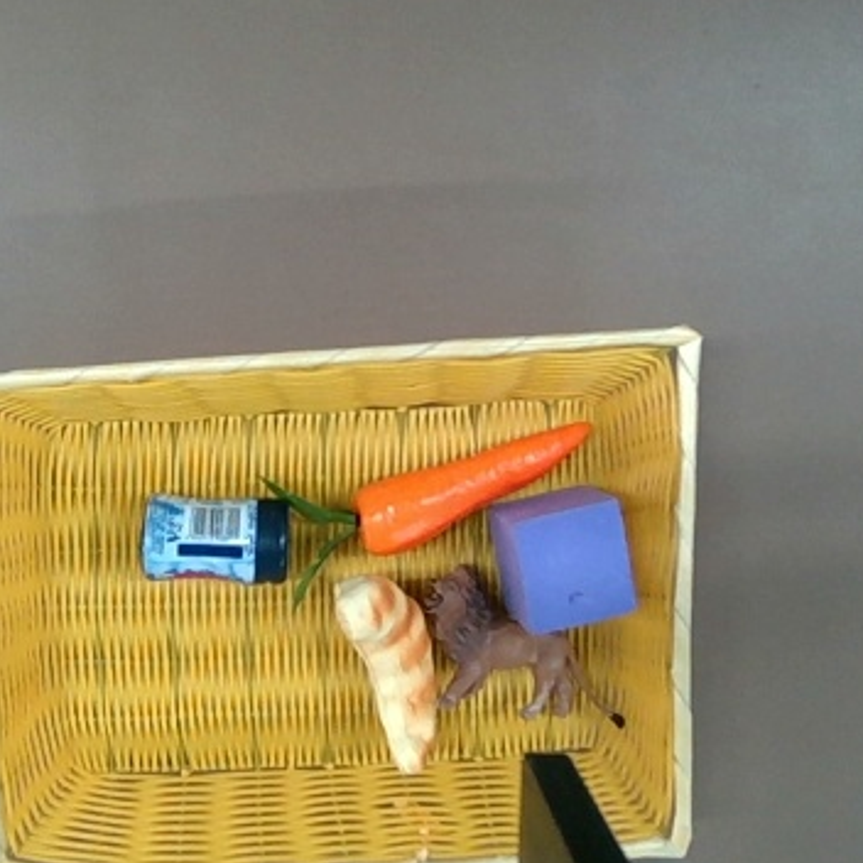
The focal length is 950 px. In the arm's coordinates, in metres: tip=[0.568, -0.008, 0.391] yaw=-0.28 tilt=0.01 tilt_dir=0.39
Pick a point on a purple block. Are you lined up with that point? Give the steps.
Purple block: pixel (562, 547)
Going straight down, the gripper lands at: (283, 460)
Offset right in the picture ≈ 0.144 m
Offset up in the picture ≈ -0.039 m
Picture right, in the arm's axes = (cos(yaw), sin(yaw)) = (cos(-0.28), sin(-0.28)) = (0.961, -0.276)
Picture up, in the arm's axes = (-sin(yaw), cos(yaw)) = (0.276, 0.961)
Move = offset right × picture right + offset up × picture up = 0.144 × (0.961, -0.276) + (-0.039) × (0.276, 0.961) = (0.128, -0.077) m
New position = tip + move = (0.568, -0.008) + (0.128, -0.077) = (0.696, -0.085) m
Distance to move = √(0.128² + (-0.077)²) = 0.149 m
Lined up (within 0.02 m)? 0.149 ≥ 0.02, so no
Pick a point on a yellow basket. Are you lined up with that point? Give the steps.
Yellow basket: pixel (180, 731)
Going straight down, the gripper lands at: (283, 460)
Offset right in the picture ≈ -0.063 m
Offset up in the picture ≈ -0.161 m
Picture right, in the arm's axes = (cos(yaw), sin(yaw)) = (cos(-0.28), sin(-0.28)) = (0.961, -0.276)
Picture up, in the arm's axes = (-sin(yaw), cos(yaw)) = (0.276, 0.961)
Move = offset right × picture right + offset up × picture up = -0.063 × (0.961, -0.276) + (-0.161) × (0.276, 0.961) = (-0.105, -0.137) m
New position = tip + move = (0.568, -0.008) + (-0.105, -0.137) = (0.463, -0.145) m
Distance to move = √((-0.105)² + (-0.137)²) = 0.173 m
Lined up (within 0.02 m)? 0.173 ≥ 0.02, so no
